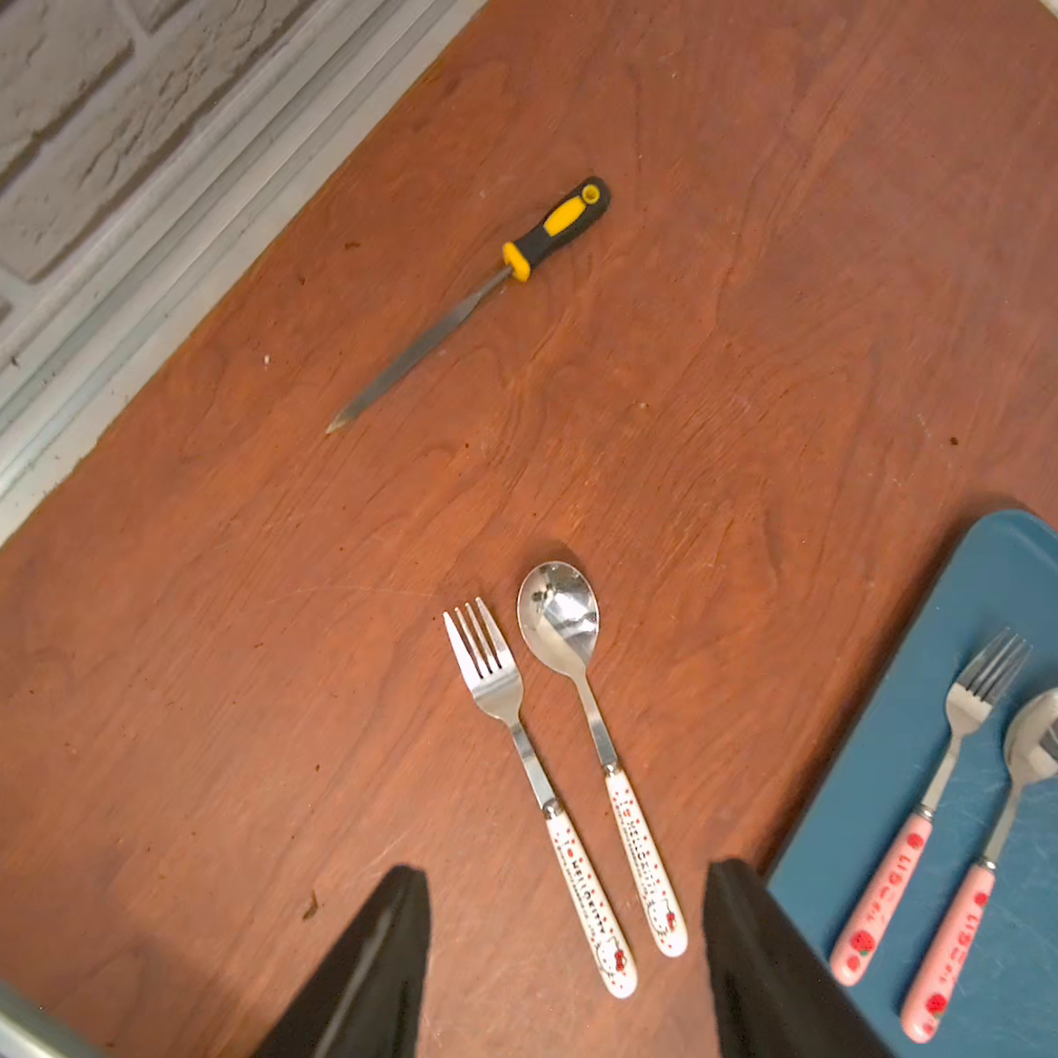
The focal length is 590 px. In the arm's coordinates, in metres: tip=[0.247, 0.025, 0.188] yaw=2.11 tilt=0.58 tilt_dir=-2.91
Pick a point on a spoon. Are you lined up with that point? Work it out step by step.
Spoon: pixel (559, 604)
Going straight down, the gripper lands at: (497, 688)
Gap right in the image ≈ 0.027 m
Gap up in the image ≈ 0.037 m
Image right, in the arm's axes = (cos(yaw), sin(yaw)) = (cos(2.11), sin(2.11)) = (-0.513, 0.858)
Image up, in the arm's axes = (-sin(yaw), cos(yaw)) = (-0.858, -0.513)
Move = gap right * image right + gap up * image up = 0.027 * (-0.513, 0.858) + 0.037 * (-0.858, -0.513) = (-0.046, 0.004) m
New position = tip + move = (0.247, 0.025) + (-0.046, 0.004) = (0.201, 0.029) m
Distance to move = sqrt((-0.046)^2 + 0.004^2) = 0.046 m
Lined up (within 0.02 m)? 0.046 >= 0.02, so no
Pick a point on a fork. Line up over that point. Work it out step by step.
Fork: pixel (476, 641)
Going straight down, the gripper lands at: (497, 688)
Gap right in the image ≈ -0.010 m
Gap up in the image ≈ 0.021 m
Image right, in the arm's axes = (cos(yaw), sin(yaw)) = (cos(2.11), sin(2.11)) = (-0.513, 0.858)
Image up, in the arm's axes = (-sin(yaw), cos(yaw)) = (-0.858, -0.513)
Move = gap right * image right + gap up * image up = -0.010 * (-0.513, 0.858) + 0.021 * (-0.858, -0.513) = (-0.013, -0.019) m
New position = tip + move = (0.247, 0.025) + (-0.013, -0.019) = (0.234, 0.006) m
Distance to move = sqrt((-0.013)^2 + (-0.019)^2) = 0.023 m
Lined up before moving (within 0.02 m)? 0.023 >= 0.02, so no
